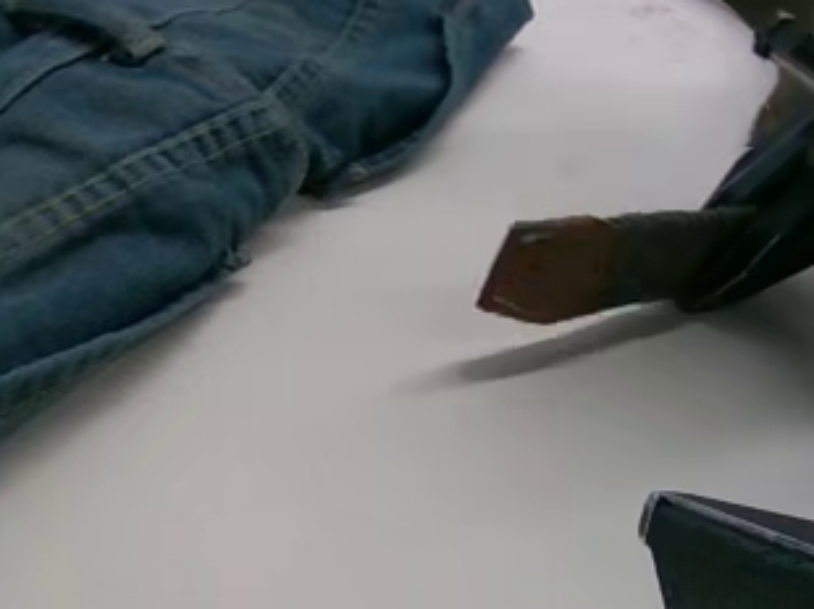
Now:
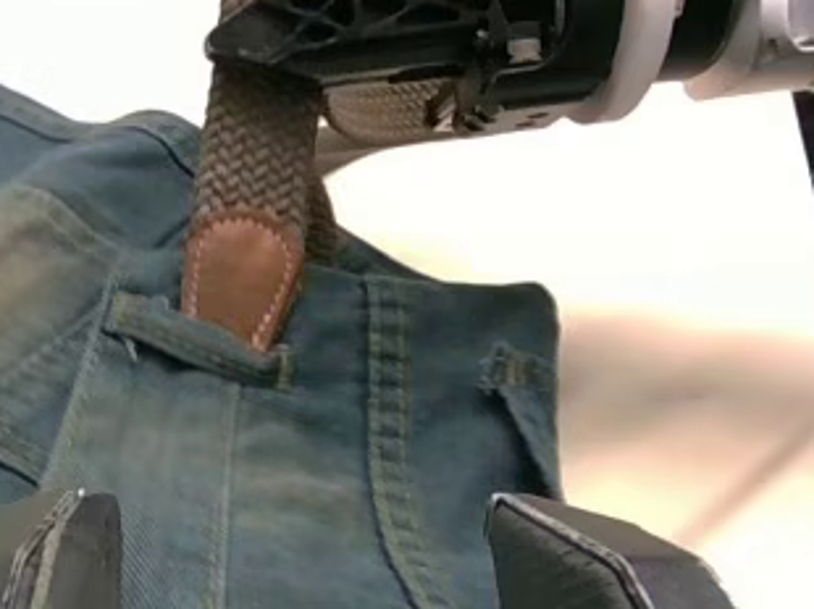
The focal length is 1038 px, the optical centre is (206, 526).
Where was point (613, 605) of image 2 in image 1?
on the gripper
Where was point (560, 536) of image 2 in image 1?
on the gripper
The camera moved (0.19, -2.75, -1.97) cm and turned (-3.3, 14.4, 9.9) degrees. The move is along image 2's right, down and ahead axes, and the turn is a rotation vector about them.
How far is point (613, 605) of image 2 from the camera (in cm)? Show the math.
Same point in image 1: it moves with the camera, so can't triangulate
Depth by eye ≈ 7.2 cm
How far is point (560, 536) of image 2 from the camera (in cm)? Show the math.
Same point in image 1: it moves with the camera, so can't triangulate
Depth by eye ≈ 8.3 cm
